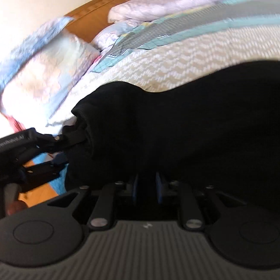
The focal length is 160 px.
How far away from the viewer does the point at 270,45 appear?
0.164 metres

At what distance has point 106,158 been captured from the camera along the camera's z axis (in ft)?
0.504

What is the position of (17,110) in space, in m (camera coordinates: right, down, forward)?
(-0.572, -0.132, 0.579)

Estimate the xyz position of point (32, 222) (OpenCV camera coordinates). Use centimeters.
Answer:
(-4.5, 3.4, 4.9)

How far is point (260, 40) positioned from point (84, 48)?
0.840m

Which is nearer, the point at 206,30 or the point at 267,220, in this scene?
the point at 267,220

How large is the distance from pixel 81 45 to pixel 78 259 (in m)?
0.947

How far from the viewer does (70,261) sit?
0.037m

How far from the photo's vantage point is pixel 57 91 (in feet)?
2.134

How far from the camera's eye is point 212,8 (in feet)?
1.217

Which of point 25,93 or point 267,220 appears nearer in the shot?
point 267,220

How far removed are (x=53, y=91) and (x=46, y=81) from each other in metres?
0.063

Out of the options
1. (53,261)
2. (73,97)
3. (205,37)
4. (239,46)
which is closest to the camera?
(53,261)

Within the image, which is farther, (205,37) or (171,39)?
(171,39)

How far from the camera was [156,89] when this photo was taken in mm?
261

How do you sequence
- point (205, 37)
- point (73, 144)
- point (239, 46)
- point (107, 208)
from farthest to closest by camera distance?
point (205, 37) > point (239, 46) > point (73, 144) > point (107, 208)

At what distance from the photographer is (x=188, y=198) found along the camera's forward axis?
76mm

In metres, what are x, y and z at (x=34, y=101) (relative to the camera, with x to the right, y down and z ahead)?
(-0.475, -0.170, 0.590)

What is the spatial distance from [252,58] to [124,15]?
1.154m

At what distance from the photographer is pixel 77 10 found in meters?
0.958

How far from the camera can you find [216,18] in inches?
12.50

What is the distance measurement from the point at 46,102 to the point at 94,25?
2.943ft

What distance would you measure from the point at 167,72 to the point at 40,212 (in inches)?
11.26
